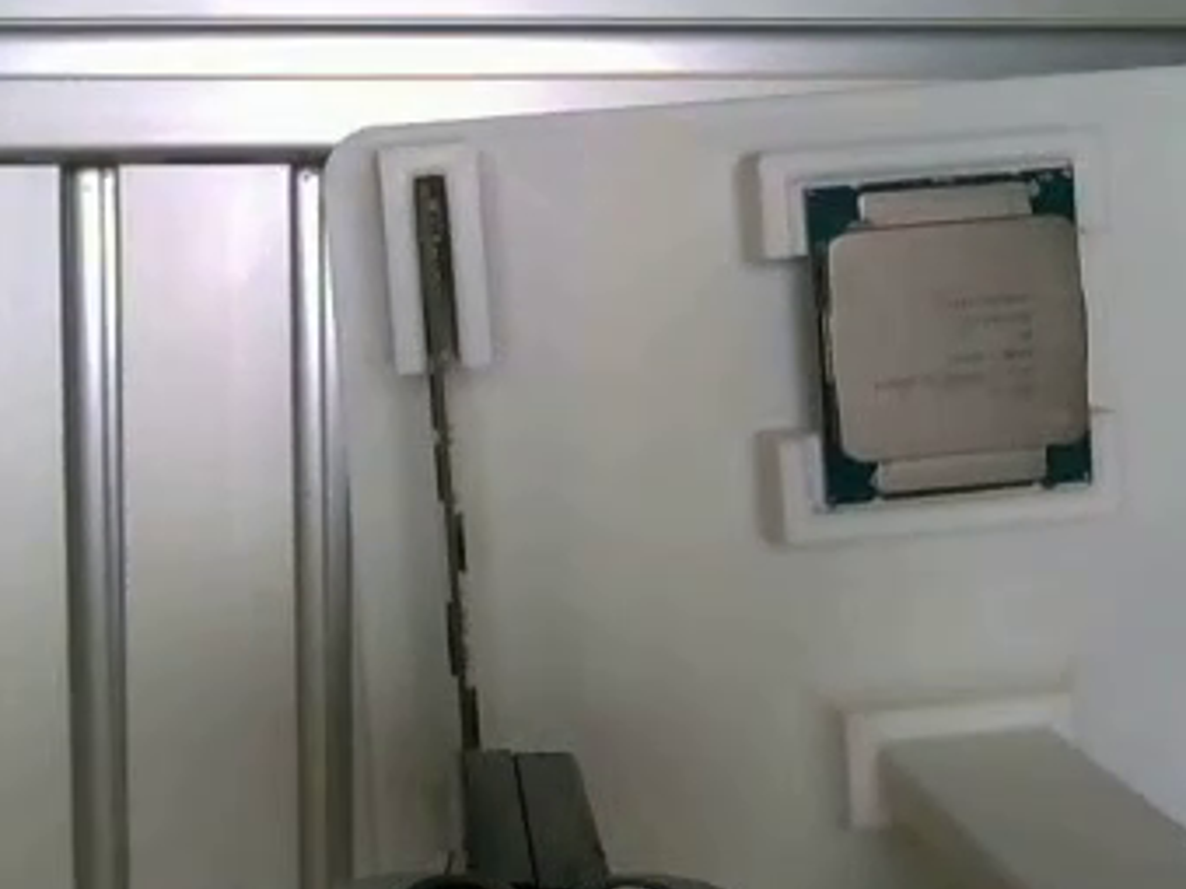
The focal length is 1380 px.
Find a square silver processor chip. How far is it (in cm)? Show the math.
Location: (956, 316)
Edges: (943, 222), (970, 480)
Size in the image = sqrt((970 - 943)^2 + (480 - 222)^2) = 259 px
Real size ≈ 4.2 cm
Distance = focal length * real size / size in the image = 1380 * 4.2 / 259 = 22.4 cm
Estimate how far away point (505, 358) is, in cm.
23.4
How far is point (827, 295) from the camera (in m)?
0.222
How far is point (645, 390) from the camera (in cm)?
23.4
